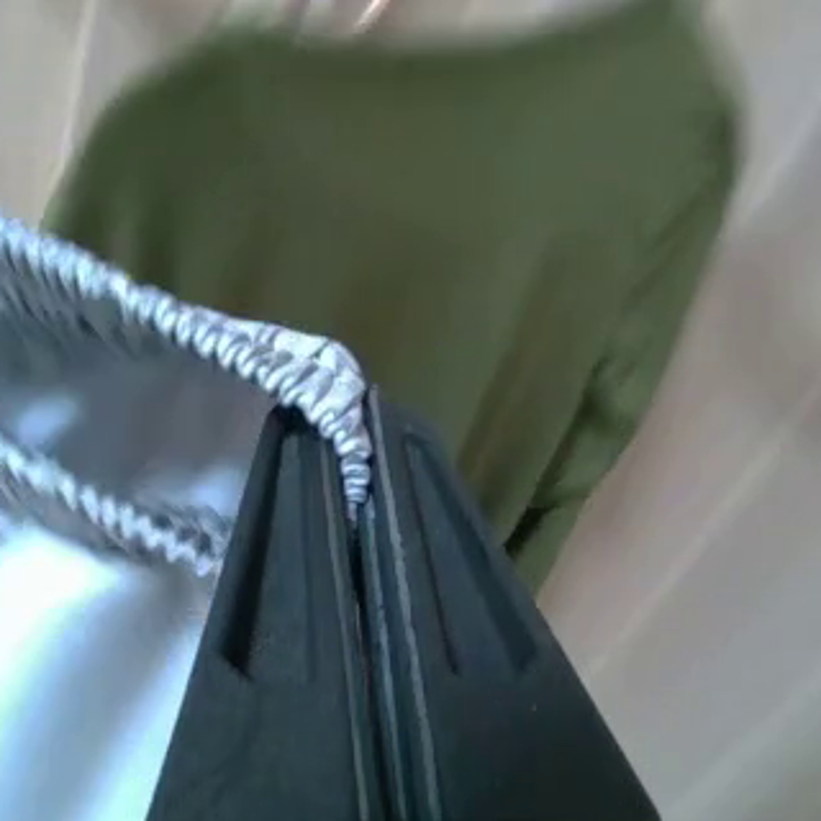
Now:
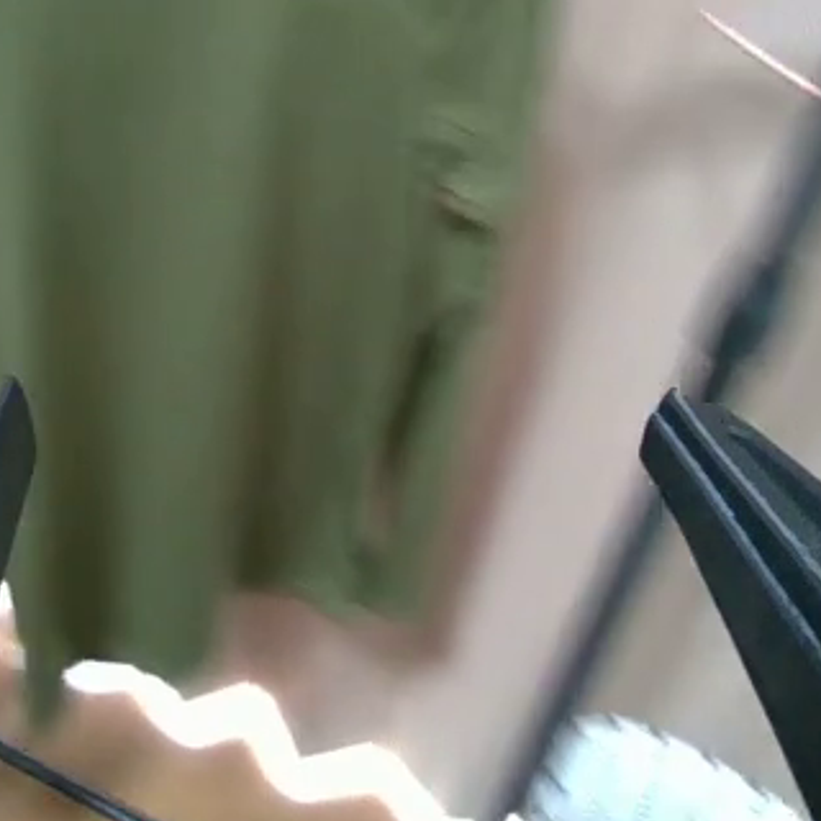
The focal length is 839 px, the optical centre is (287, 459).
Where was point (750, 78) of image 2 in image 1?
out of view
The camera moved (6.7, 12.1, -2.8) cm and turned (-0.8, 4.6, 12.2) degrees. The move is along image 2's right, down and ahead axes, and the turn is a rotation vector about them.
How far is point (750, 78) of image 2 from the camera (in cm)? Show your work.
Same point in image 1: out of view, so can't triangulate
Estimated depth ≈ 59.5 cm
